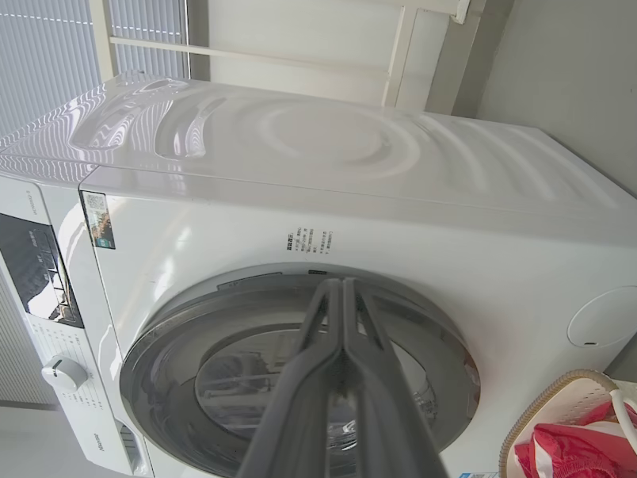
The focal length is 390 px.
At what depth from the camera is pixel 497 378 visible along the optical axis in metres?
0.55

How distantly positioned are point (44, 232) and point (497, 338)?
0.56m

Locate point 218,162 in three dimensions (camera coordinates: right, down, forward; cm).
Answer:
(-12.1, -9.1, 47.7)

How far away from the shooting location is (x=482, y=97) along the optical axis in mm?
1135

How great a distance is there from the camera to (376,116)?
2.397 ft

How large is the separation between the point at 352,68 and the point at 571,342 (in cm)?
106.1

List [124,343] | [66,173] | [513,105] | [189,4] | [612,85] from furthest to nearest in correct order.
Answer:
[189,4], [513,105], [612,85], [124,343], [66,173]

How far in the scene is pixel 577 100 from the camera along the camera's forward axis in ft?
2.38

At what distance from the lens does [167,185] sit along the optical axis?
421mm

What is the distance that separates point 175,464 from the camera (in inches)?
25.26

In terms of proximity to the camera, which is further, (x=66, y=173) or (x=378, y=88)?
(x=378, y=88)

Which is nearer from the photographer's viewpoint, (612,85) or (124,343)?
(124,343)

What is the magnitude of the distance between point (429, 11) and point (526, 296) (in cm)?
100.7

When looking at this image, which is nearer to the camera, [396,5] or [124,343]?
[124,343]

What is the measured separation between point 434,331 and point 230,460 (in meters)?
0.42

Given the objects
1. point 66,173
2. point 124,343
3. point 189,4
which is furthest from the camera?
point 189,4

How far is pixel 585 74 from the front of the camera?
0.71 metres

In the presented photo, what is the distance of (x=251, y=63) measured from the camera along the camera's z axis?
1.30 m

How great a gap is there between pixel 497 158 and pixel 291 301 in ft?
1.35

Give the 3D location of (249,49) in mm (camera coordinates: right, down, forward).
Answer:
(-223, -605, 1281)

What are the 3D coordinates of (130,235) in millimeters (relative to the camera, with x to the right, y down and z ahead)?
(-203, -4, 426)

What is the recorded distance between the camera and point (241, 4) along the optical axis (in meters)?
1.22

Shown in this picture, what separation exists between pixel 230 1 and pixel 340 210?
1.09 metres
